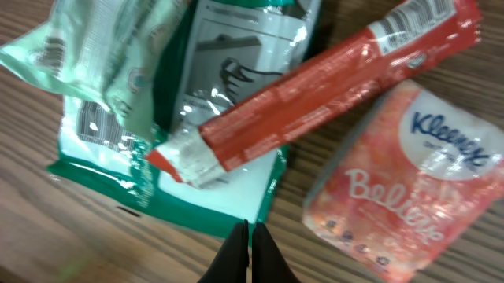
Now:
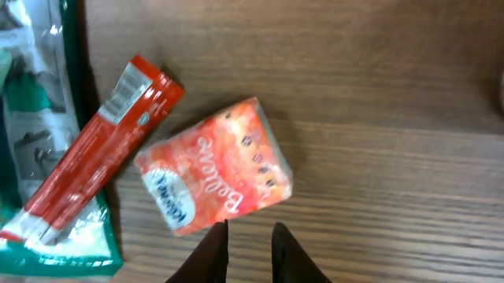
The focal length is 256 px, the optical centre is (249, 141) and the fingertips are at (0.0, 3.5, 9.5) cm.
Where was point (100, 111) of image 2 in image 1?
[373, 28]
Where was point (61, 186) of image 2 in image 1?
[261, 117]
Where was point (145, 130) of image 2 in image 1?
[404, 77]
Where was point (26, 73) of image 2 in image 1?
out of view
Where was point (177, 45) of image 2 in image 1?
out of view
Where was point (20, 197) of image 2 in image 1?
[171, 116]
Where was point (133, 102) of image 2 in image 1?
[423, 32]
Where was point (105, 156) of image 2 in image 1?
[338, 95]
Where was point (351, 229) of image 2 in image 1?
out of view
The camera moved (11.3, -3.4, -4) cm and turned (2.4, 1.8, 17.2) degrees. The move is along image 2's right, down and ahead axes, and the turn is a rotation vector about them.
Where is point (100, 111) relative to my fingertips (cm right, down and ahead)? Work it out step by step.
In image 1: (373, 28)
Lens distortion: small
Corrected for the turn = (373, 28) rotated by (-2.4, -1.8, -17.2) degrees = (325, 13)
Disparity in x = 325 − 100 = 225 px
Pixels from centre = 325 − 249 = 76 px
Depth = (focal length × move right − pixels from centre × move ahead) / disparity = (256 × 11.3 − 76 × (-4)) / 225 = (2892.8 − (-304)) / 225 = 3196.8 / 225 = 14.2 cm
Right of the camera = (x − centre x) × depth / focal length = (100 − 249) × 14.2 / 256 = -8.3 cm
Down from the camera = (y − centre y) × depth / focal length = (111 − 141) × 14.2 / 256 = -1.7 cm
Offset = (right, down, depth) − fingertips = (-8.3, -1.7, 14.2) − (0.0, 3.5, 9.5) = (-8.3, -5.2, 4.7) cm
Would the fingertips close on that exact spot? no
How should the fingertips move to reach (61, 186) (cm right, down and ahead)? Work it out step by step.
In image 1: (261, 117)
Lens distortion: small
Corrected for the turn = (261, 117) rotated by (-2.4, -1.8, -17.2) degrees = (247, 126)
Disparity in x = 247 − 61 = 186 px
Pixels from centre = 247 − 249 = -2 px
Depth = (focal length × move right − pixels from centre × move ahead) / disparity = (256 × 11.3 − (-2) × (-4)) / 186 = (2892.8 − 8) / 186 = 2884.8 / 186 = 15.5 cm
Right of the camera = (x − centre x) × depth / focal length = (61 − 249) × 15.5 / 256 = -11.4 cm
Down from the camera = (y − centre y) × depth / focal length = (186 − 141) × 15.5 / 256 = 2.7 cm
Offset = (right, down, depth) − fingertips = (-11.4, 2.7, 15.5) − (0.0, 3.5, 9.5) = (-11.4, -0.8, 6.0) cm
Would the fingertips close on that exact spot? no
